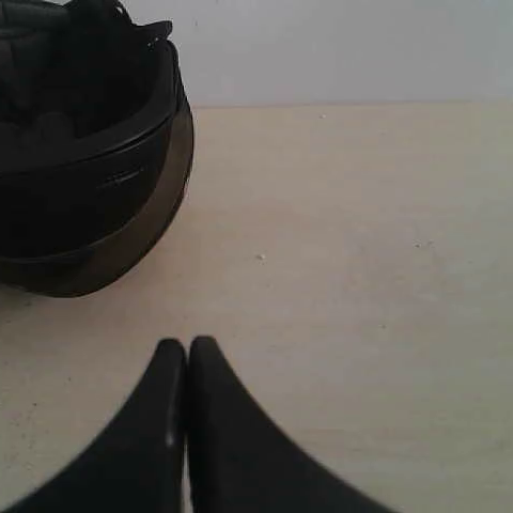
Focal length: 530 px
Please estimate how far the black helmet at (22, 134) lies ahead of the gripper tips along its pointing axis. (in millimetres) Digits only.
389

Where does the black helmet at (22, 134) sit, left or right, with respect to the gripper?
left

